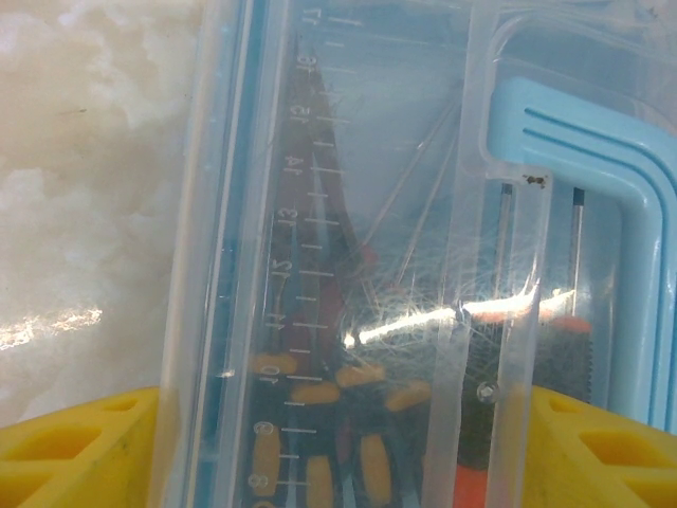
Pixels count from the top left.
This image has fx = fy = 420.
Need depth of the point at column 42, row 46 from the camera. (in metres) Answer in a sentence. I'd say 0.168m.
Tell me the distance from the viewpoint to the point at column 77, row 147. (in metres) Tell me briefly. 0.173m.
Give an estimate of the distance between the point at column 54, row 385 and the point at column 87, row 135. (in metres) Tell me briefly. About 0.106m.
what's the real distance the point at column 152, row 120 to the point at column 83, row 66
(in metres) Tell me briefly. Just about 0.034m.
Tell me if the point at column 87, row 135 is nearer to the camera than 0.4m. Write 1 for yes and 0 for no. 1
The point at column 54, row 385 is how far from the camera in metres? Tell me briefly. Estimated at 0.172m.
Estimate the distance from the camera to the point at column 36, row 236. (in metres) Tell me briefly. Somewhere near 0.169m.
